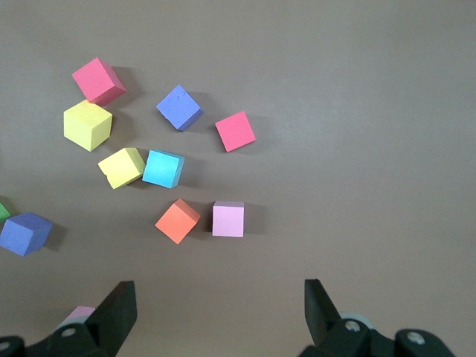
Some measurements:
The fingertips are 44.9 cm off the table.
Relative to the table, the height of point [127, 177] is 5.8 cm.
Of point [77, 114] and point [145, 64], point [77, 114] is higher.
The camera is 60.5 cm above the table.
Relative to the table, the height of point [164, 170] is 5.9 cm.
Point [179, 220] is 6.2 cm above the table.
